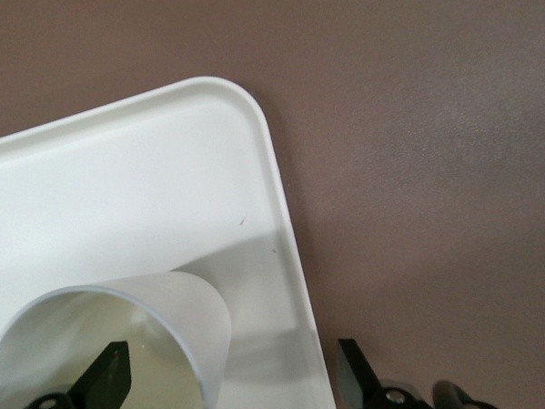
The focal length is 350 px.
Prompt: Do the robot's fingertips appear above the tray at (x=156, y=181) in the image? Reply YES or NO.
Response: NO.

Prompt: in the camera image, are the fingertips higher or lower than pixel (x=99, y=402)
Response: Higher.

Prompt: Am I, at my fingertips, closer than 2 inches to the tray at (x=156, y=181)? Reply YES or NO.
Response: NO.

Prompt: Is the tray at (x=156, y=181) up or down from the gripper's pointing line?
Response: Up.

